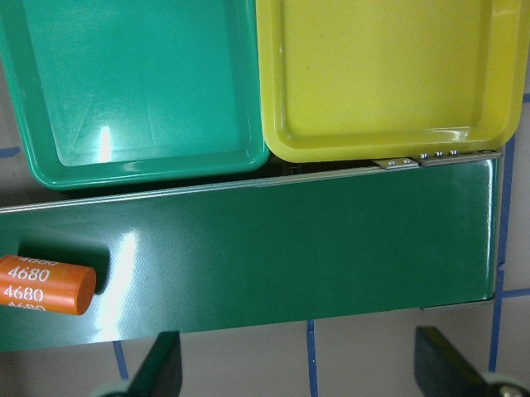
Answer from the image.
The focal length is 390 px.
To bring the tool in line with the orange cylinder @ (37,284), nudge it left.
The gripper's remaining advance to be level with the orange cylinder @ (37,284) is 18.7 cm.
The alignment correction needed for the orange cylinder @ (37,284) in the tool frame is 22.2 cm to the left and 4.2 cm down.
